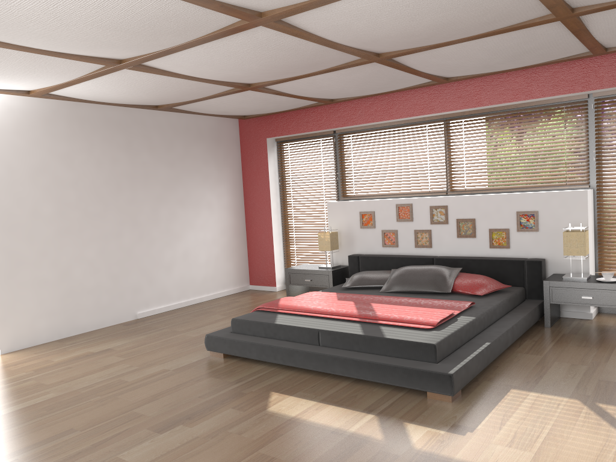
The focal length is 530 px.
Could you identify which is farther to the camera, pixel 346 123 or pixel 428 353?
pixel 346 123

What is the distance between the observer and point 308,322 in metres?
4.22

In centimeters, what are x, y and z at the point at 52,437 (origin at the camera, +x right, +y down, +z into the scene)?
(-148, 120, 310)

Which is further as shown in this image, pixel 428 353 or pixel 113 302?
pixel 113 302

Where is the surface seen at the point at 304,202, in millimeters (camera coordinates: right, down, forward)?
(-45, -388, 7243)

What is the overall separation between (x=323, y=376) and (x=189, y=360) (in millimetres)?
1245

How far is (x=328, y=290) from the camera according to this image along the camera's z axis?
550 cm

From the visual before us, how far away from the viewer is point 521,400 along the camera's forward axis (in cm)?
322

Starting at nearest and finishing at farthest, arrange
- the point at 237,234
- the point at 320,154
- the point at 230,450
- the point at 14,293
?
the point at 230,450 < the point at 14,293 < the point at 320,154 < the point at 237,234

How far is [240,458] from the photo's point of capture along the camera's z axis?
272cm

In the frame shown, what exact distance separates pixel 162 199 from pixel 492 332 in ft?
13.6

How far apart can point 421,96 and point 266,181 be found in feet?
8.05

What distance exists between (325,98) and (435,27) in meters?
2.79

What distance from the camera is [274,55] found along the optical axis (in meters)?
3.86

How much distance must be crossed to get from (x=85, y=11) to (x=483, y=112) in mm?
4150

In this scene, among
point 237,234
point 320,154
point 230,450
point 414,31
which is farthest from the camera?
point 237,234

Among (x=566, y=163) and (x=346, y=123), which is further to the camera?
(x=346, y=123)

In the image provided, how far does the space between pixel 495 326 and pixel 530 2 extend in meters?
2.36

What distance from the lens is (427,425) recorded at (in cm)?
297

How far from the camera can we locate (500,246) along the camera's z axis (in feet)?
17.7

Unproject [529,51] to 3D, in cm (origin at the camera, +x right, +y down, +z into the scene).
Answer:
(175, -141, 420)

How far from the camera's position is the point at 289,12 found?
3049 millimetres

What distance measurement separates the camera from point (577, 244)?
469cm
